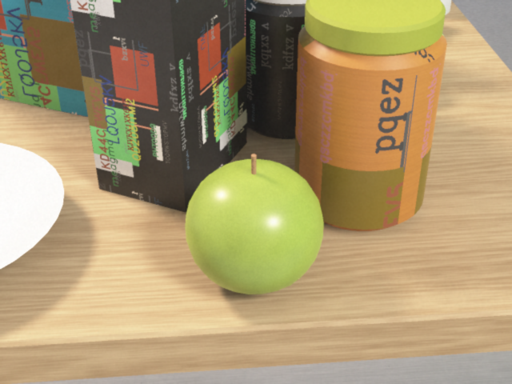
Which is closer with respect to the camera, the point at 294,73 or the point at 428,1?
the point at 428,1

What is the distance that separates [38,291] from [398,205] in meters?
0.199

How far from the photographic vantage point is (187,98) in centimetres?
40.7

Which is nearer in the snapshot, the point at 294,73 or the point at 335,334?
the point at 335,334

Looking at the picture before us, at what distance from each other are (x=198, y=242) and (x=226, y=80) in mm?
132

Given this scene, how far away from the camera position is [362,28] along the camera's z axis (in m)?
0.355

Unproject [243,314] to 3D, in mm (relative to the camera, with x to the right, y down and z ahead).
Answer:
(-6, 61, 370)

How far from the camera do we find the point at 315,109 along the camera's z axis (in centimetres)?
38.9

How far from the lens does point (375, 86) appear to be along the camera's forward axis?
366 millimetres

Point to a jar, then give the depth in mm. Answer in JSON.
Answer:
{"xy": [368, 106], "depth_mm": 372}

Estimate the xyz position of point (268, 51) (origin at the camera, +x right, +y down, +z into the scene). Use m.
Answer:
(0.008, -0.089, 0.469)

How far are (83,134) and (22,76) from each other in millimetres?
70

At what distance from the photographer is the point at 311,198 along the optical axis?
0.361 metres

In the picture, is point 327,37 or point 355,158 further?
point 355,158

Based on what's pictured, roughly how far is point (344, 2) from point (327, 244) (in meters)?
0.132

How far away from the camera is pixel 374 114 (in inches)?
14.74

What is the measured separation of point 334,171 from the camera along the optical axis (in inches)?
15.76

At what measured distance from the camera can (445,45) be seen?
38.3cm
